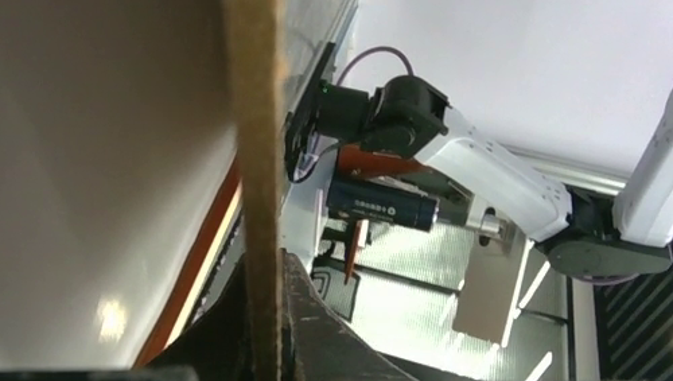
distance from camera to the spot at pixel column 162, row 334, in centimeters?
32.8 cm
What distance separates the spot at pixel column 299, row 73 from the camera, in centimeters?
60.8 cm
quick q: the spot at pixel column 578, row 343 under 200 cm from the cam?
no
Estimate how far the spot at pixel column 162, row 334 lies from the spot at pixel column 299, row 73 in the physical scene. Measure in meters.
0.353 m
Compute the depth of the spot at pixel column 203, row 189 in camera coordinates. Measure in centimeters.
38.0 cm
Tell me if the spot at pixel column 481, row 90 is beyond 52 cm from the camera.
yes
